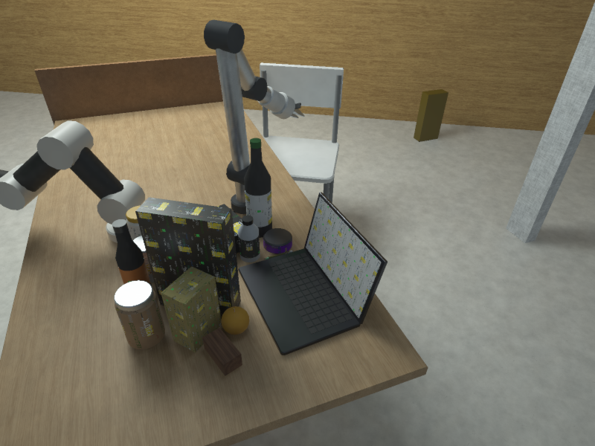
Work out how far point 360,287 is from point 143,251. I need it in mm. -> approx. 538 millimeters
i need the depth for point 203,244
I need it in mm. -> approx. 872 millimeters
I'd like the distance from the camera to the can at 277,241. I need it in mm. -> approx. 1181 millimeters
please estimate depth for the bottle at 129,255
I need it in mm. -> approx. 942 millimeters
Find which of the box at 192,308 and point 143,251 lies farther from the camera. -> point 143,251
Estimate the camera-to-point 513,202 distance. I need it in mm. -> approx. 2628 millimeters
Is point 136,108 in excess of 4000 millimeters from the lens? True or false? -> false
